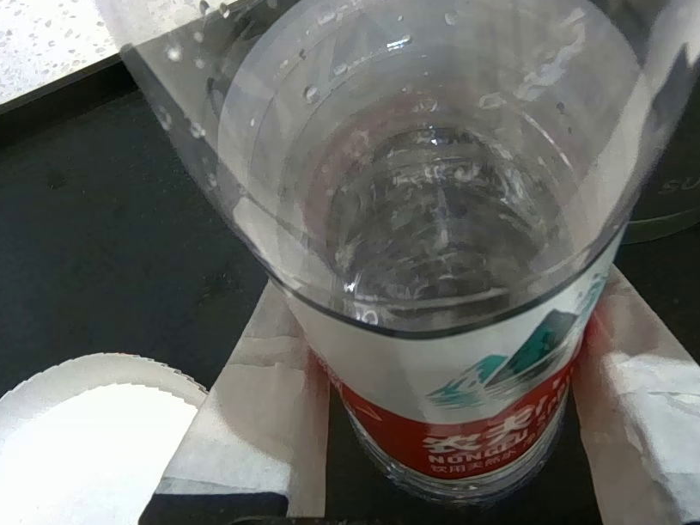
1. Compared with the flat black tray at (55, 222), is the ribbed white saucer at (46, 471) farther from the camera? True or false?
false
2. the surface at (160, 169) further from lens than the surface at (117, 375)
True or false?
true
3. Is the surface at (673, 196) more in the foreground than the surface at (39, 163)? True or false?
true
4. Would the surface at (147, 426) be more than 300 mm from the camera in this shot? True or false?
false
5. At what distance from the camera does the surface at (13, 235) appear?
238 mm
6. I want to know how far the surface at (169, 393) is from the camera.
196 mm
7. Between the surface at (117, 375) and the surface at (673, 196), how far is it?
192 mm
